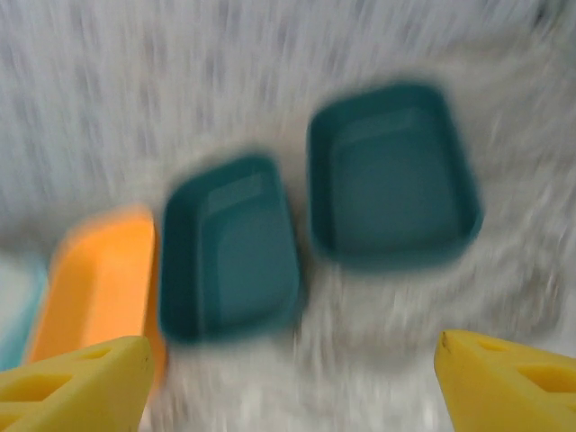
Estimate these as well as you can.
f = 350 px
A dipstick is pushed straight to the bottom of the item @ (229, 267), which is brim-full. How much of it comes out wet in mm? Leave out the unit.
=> 61
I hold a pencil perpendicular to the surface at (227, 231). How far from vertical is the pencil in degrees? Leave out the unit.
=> 1
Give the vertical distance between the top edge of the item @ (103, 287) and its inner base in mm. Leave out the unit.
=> 60
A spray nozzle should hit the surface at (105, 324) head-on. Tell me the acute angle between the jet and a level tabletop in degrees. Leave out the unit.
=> 90
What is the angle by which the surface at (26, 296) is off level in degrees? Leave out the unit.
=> 77
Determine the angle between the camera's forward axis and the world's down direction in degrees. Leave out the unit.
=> 38
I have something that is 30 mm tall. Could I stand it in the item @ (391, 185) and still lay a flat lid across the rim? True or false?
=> True
